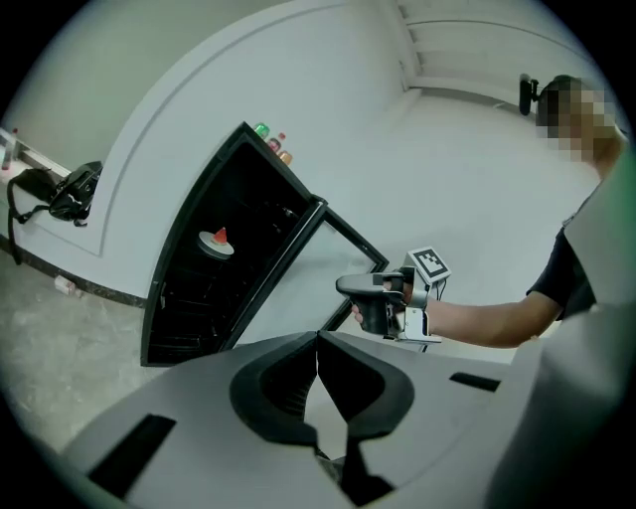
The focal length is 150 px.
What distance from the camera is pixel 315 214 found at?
537 millimetres

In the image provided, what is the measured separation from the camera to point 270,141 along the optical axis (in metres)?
0.515

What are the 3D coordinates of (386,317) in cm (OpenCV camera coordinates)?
(11.3, 10.6, 22.8)

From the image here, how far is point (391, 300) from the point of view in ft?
0.741

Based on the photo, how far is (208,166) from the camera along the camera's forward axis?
285mm

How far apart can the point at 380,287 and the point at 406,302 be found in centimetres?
5.4

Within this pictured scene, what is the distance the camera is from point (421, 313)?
8.14 inches

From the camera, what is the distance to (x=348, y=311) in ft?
2.127

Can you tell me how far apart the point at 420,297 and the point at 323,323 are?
57.5 centimetres

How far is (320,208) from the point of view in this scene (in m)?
0.532

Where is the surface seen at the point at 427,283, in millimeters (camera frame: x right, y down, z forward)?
(171, 46, 203)

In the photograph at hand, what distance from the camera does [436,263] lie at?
22.4 cm
